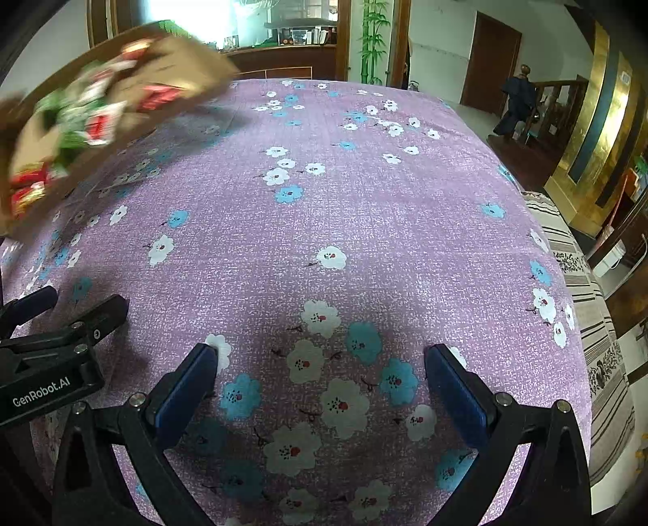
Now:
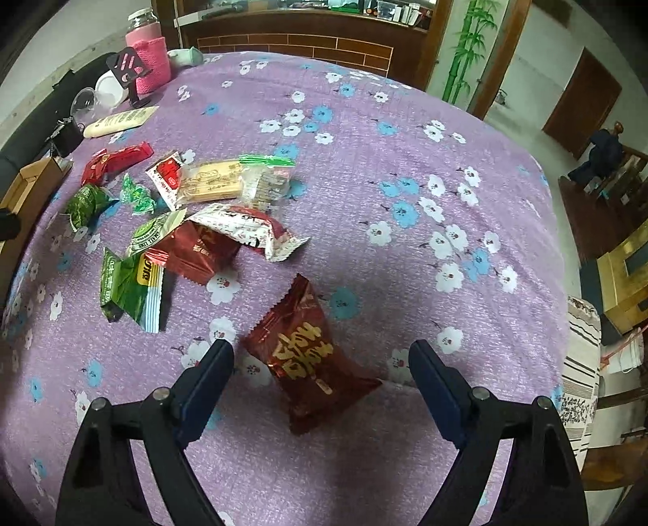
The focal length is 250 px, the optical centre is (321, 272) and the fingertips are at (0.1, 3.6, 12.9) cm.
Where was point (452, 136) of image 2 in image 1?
[373, 94]
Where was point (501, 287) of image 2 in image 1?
[430, 138]
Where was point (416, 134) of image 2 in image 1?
[351, 95]
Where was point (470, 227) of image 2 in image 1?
[400, 120]
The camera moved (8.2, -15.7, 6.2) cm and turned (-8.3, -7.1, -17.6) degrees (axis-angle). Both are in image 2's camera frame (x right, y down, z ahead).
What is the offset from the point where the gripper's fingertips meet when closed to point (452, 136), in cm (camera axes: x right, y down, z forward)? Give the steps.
Match in image 1: (373, 94)
Lens distortion: too large to triangulate
Depth ≈ 21.5 cm
Right of the camera ≈ 14.3 cm
Down from the camera ≈ -14.9 cm
Offset = (right, down, depth) - fingertips = (14.3, -14.9, 21.5) - (0.1, 3.6, 12.9) = (14.2, -18.5, 8.6) cm
If I closed now, would that point be between the fingertips? no
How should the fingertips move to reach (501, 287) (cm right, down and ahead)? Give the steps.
Match in image 1: (430, 138)
Lens distortion: too large to triangulate
Depth ≈ 13.8 cm
Right of the camera ≈ 12.4 cm
Down from the camera ≈ 1.0 cm
Offset = (right, down, depth) - fingertips = (12.4, 1.0, 13.8) - (0.1, 3.6, 12.9) = (12.3, -2.6, 0.9) cm
If I closed now, would that point be between the fingertips? no
